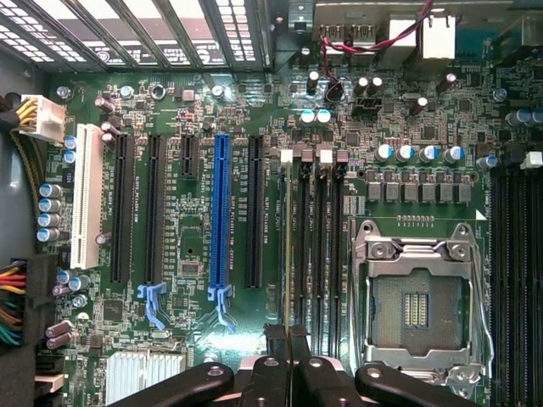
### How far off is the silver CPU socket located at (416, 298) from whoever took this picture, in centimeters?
About 19.6 cm from the camera.

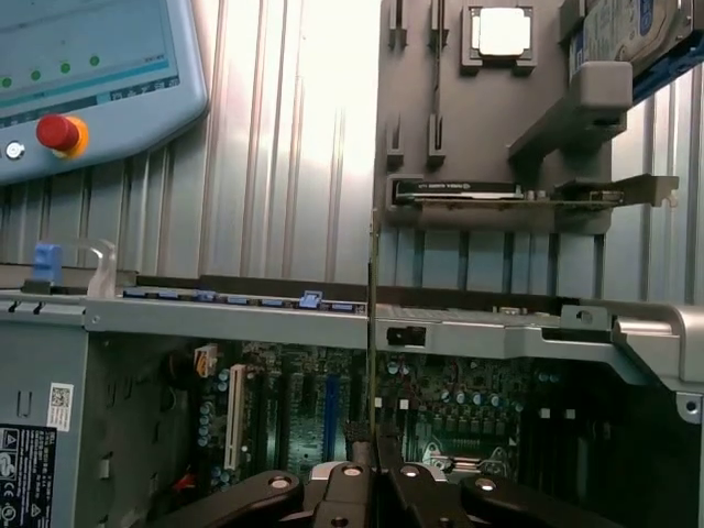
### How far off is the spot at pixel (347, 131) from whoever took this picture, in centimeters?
About 39.7 cm from the camera.

